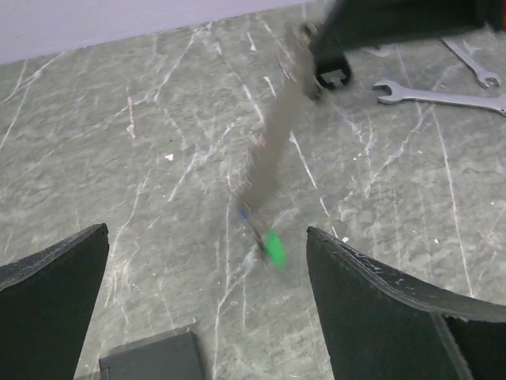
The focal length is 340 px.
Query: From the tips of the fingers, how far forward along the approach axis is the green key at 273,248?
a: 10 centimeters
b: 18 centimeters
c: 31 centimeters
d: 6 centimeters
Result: a
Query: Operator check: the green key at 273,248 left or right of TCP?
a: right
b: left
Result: a
